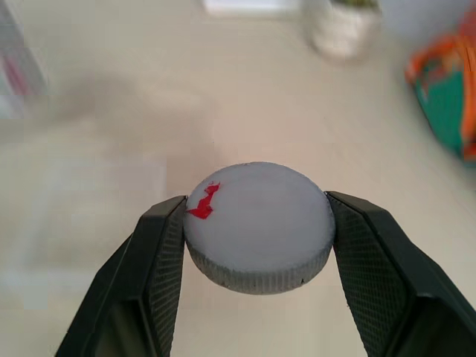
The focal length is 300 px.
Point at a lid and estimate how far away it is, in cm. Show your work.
Location: (257, 227)
Opposite edges: (184, 228), (335, 228)
Size in pixels = 335 - 184 = 151 px
Physical size ~ 4.6 cm
Depth = focal length * physical size / size in pixels = 300 * 4.6 / 151 = 9.1 cm
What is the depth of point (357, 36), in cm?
46.6
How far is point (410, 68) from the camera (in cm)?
46.4
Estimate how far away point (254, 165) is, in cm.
10.9
